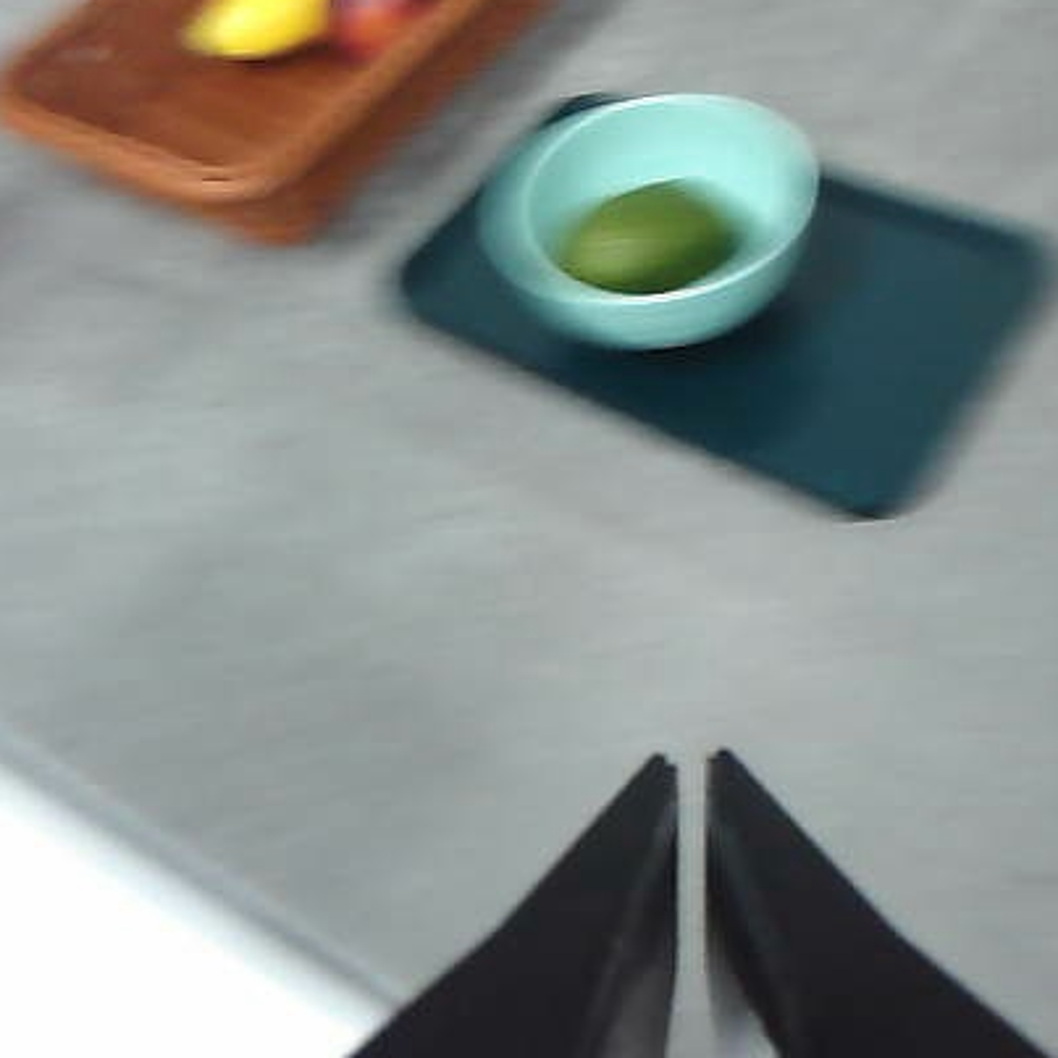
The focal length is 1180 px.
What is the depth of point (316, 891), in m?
0.39
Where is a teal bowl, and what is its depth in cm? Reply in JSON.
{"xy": [744, 156], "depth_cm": 50.1}
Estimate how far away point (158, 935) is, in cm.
38.6
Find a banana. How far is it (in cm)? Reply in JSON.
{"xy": [271, 11], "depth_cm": 59.5}
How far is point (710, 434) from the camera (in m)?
0.47
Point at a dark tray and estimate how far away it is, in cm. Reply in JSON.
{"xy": [849, 381], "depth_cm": 48.2}
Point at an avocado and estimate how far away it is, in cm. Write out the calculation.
Pixel: (655, 237)
Edges: (576, 278), (715, 208)
Size in pixels = sqrt((715 - 576)**2 + (278 - 208)**2) = 156 px
True size ~ 6.3 cm
Depth = focal length * true size / size in pixels = 1180 * 6.3 / 156 = 47.7 cm
